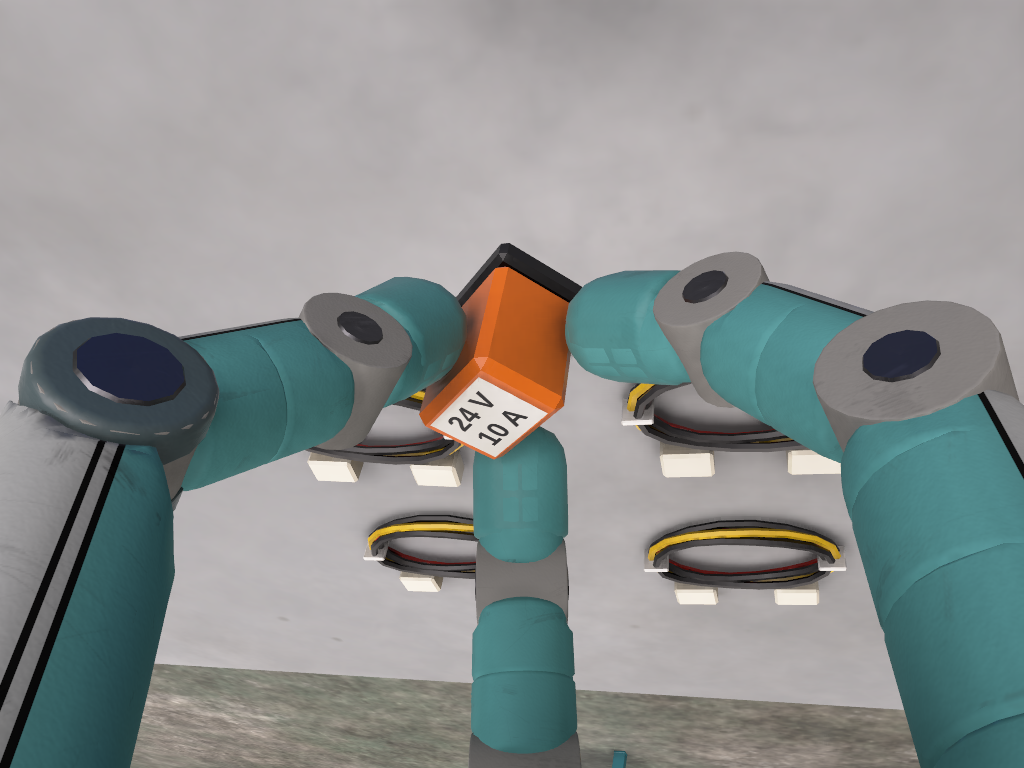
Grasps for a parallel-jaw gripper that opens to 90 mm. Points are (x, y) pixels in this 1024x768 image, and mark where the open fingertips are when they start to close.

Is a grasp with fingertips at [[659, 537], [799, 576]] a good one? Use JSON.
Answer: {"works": false, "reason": "too_narrow"}

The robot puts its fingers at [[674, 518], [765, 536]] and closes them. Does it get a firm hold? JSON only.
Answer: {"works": false, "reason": "slips"}

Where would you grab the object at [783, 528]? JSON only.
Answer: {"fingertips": [[727, 517], [733, 591]]}

